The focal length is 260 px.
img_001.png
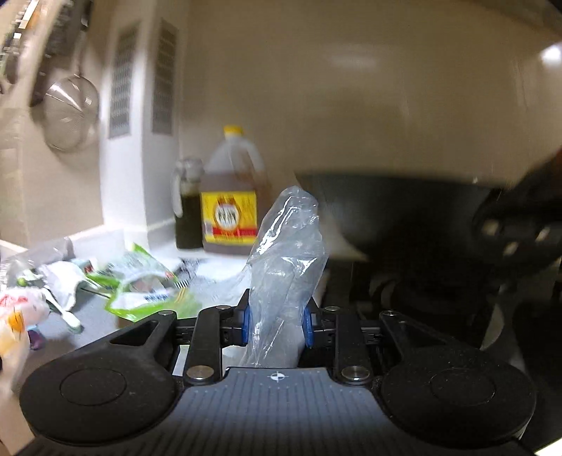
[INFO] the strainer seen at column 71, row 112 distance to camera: 14.2in.
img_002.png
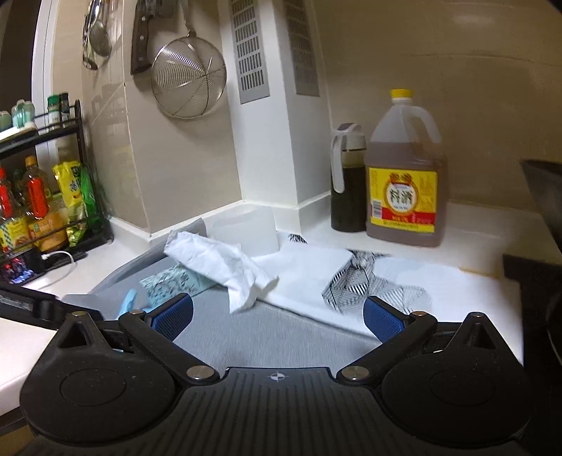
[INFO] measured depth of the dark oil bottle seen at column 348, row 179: 17.4in.
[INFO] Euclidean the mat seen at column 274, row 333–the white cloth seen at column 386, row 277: 5.7in.
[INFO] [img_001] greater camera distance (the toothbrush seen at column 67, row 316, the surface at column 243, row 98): The surface at column 243, row 98.
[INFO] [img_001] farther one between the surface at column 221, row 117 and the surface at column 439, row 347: The surface at column 221, row 117.
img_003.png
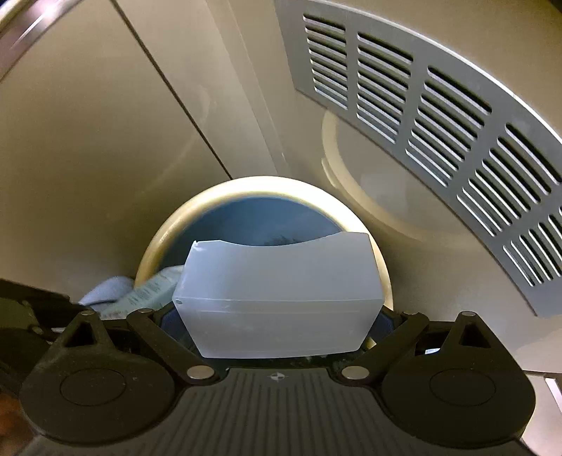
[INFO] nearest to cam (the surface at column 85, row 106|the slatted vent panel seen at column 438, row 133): The slatted vent panel seen at column 438, row 133.
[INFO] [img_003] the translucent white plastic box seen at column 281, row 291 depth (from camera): 3.7in.
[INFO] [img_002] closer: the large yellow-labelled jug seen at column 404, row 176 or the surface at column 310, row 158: The large yellow-labelled jug seen at column 404, row 176.
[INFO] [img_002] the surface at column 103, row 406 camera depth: 1.5in.
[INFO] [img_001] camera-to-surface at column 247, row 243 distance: 19.7in.
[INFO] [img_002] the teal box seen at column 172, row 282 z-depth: 11.9in.
